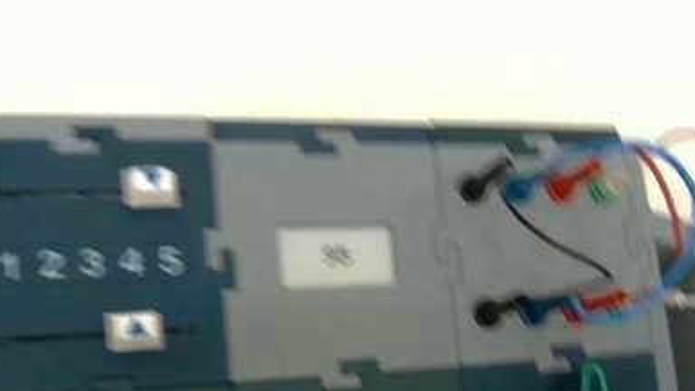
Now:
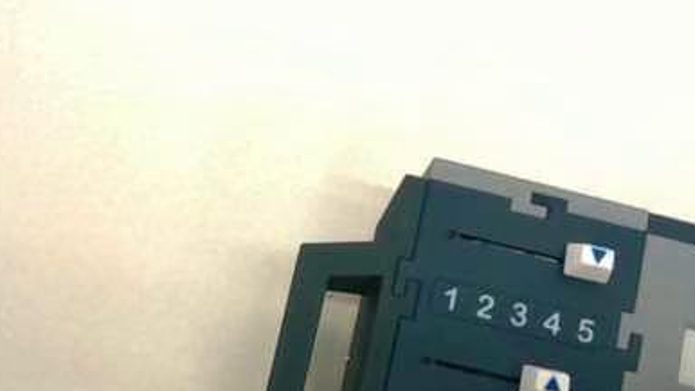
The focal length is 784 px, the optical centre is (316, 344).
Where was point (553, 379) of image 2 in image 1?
[136, 322]
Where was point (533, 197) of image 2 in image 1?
[77, 132]
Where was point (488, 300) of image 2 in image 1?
[51, 255]
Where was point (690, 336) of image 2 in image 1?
[284, 237]
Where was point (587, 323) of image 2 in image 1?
[170, 252]
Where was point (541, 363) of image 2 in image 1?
[124, 308]
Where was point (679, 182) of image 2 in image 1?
[277, 83]
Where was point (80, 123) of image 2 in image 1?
out of view
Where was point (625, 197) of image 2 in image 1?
[225, 110]
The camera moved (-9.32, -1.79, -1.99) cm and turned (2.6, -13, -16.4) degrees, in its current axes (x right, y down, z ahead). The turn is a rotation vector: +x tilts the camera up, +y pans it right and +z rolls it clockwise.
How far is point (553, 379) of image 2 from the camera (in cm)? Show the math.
In image 1: (136, 322)
Lens distortion: small
With the camera's turn undone = (136, 322) rotated by (-2.6, 13, 16.4) degrees = (323, 334)
Disparity in x = 323 - 553 = -230 px
Pixels from centre = 323 - 316 = 7 px
Depth = (focal length · move right - pixels from centre · move ahead) / disparity = (784 · (-9.32) - 7 · (-1.99)) / (-230) = (-7306.88 - (-13.93)) / (-230) = -7292.95 / (-230) = 31.7 cm
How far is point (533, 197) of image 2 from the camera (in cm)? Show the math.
In image 1: (77, 132)
Lens distortion: small
With the camera's turn undone = (77, 132) rotated by (-2.6, 13, 16.4) degrees = (322, 144)
Disparity in x = 322 - 533 = -211 px
Pixels from centre = 322 - 316 = 6 px
Depth = (focal length · move right - pixels from centre · move ahead) / disparity = (784 · (-9.32) - 6 · (-1.99)) / (-211) = (-7306.88 - (-11.94)) / (-211) = -7294.94 / (-211) = 34.6 cm
